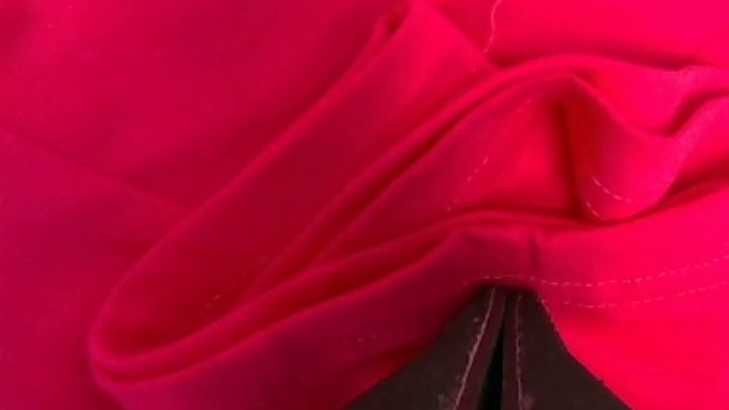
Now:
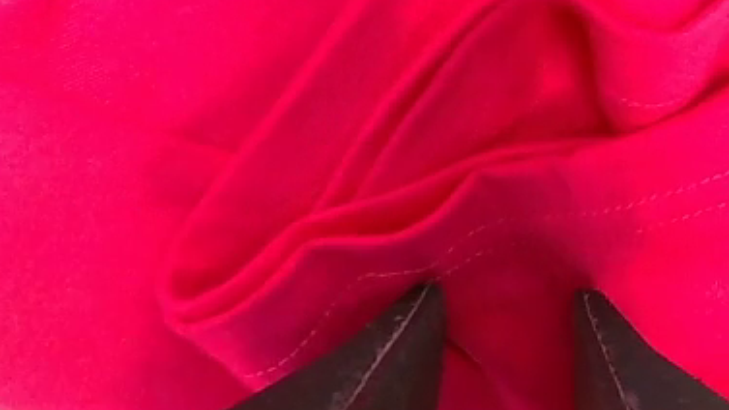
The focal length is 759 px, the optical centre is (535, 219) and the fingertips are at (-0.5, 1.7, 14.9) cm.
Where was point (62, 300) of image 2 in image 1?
out of view
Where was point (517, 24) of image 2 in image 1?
[513, 108]
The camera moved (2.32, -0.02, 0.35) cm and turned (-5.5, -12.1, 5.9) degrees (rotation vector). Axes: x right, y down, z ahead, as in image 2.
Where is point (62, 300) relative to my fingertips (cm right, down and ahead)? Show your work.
In image 1: out of view, so can't triangulate
Depth ≈ 13.6 cm
Right of the camera = (x − centre x) × depth ÷ focal length = (62 − 535) × 13.6 ÷ 759 = -8.5 cm
Down from the camera = (y − centre y) × depth ÷ focal length = (300 − 219) × 13.6 ÷ 759 = 1.5 cm
From the fingertips = (right, down, depth) − fingertips = (-8.5, 1.5, 13.6) − (-0.5, 1.7, 14.9) = (-8.0, -0.2, -1.3) cm
Between the fingers? no
